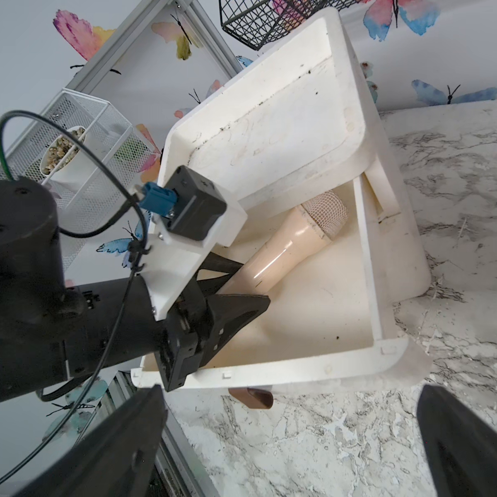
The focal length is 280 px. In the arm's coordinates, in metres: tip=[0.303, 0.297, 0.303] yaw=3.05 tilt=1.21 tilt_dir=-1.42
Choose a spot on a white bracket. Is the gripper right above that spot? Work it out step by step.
White bracket: at (175, 262)
Spot straight below the gripper: (434, 460)
Error right in the picture ~ -0.075 m
Error up in the picture ~ 0.080 m
Picture right, in the arm's axes = (cos(yaw), sin(yaw)) = (cos(3.05), sin(3.05)) = (-0.996, 0.091)
Picture up, in the arm's axes = (-sin(yaw), cos(yaw)) = (-0.091, -0.996)
Move = error right * picture right + error up * picture up = -0.075 * (-0.996, 0.091) + 0.080 * (-0.091, -0.996) = (0.067, -0.087) m
Goal = tip + move = (0.303, 0.297) + (0.067, -0.087) = (0.370, 0.210) m
Length of the move = sqrt(0.067**2 + (-0.087)**2) = 0.110 m
Lined up (within 0.02 m)? 0.110 >= 0.02, so no
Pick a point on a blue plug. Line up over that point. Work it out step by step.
Blue plug: at (156, 202)
Spot straight below the gripper: (434, 460)
Error right in the picture ~ -0.056 m
Error up in the picture ~ 0.089 m
Picture right, in the arm's axes = (cos(yaw), sin(yaw)) = (cos(3.05), sin(3.05)) = (-0.996, 0.091)
Picture up, in the arm's axes = (-sin(yaw), cos(yaw)) = (-0.091, -0.996)
Move = error right * picture right + error up * picture up = -0.056 * (-0.996, 0.091) + 0.089 * (-0.091, -0.996) = (0.048, -0.094) m
Goal = tip + move = (0.303, 0.297) + (0.048, -0.094) = (0.351, 0.203) m
Length of the move = sqrt(0.048**2 + (-0.094)**2) = 0.106 m
Already lined up (within 0.02 m)? 0.106 >= 0.02, so no
